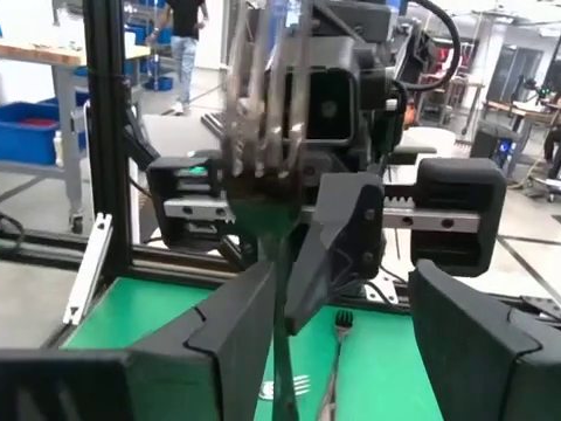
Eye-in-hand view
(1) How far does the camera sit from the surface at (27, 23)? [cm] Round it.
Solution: 223
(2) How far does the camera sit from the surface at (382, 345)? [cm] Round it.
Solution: 53
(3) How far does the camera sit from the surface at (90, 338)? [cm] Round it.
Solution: 48
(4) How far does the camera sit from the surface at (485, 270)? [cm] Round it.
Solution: 19
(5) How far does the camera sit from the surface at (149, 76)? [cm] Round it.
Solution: 518
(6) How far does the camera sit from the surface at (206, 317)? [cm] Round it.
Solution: 7
